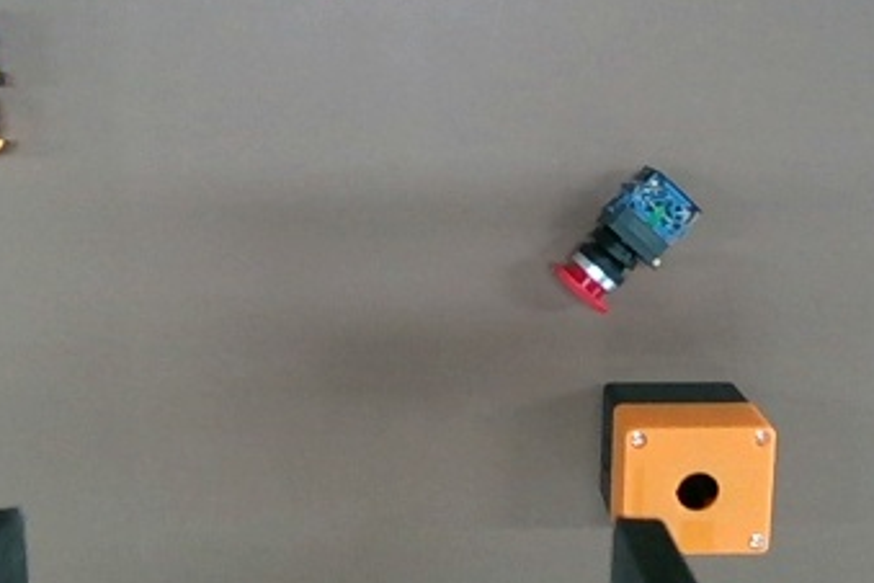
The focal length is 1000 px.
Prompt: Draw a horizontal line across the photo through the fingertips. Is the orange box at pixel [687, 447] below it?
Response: no

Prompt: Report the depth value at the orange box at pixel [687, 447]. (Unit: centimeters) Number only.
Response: 51.0

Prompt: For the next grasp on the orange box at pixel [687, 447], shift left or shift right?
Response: right

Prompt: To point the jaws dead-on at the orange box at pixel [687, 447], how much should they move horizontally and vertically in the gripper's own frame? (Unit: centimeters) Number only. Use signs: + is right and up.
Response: 16.5, -12.0

